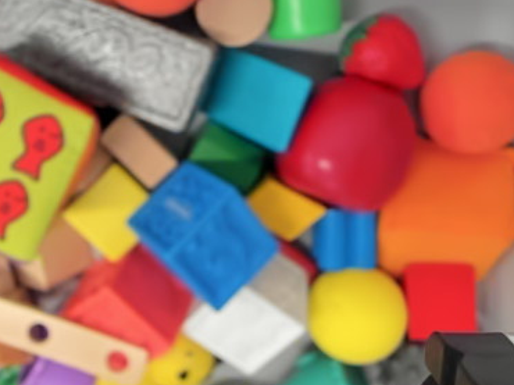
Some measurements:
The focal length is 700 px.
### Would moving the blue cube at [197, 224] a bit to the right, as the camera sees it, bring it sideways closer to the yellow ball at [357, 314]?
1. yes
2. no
1. yes

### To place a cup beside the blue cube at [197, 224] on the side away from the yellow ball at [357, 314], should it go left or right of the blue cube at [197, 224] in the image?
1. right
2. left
2. left

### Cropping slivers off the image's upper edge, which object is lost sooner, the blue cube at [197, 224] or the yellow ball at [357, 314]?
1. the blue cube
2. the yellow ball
1. the blue cube

